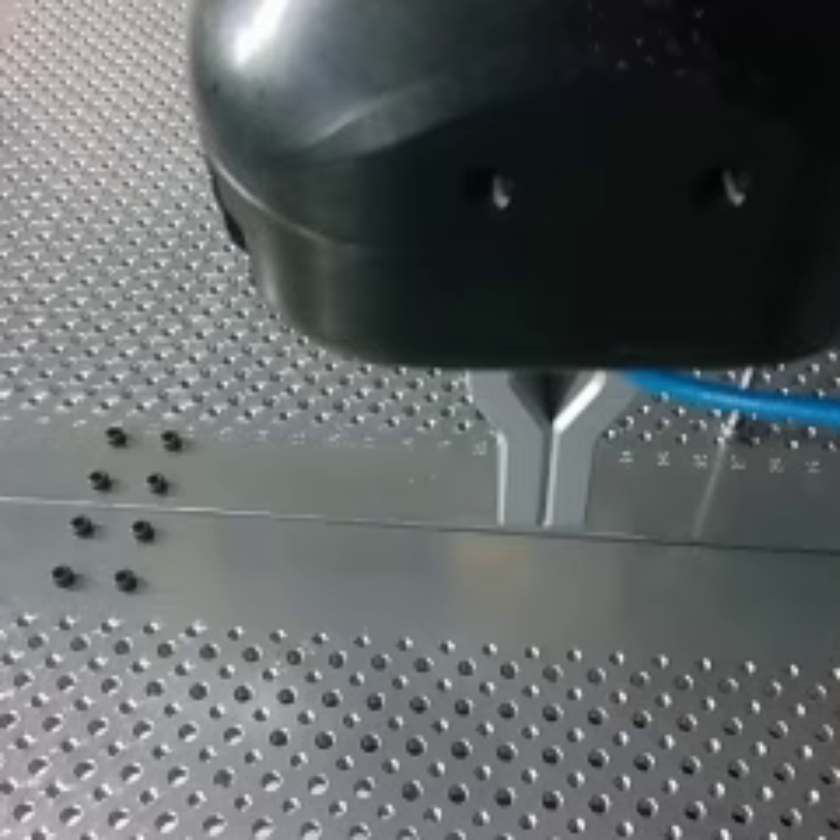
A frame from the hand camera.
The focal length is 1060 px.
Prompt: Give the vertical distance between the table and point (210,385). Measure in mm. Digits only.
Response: 0

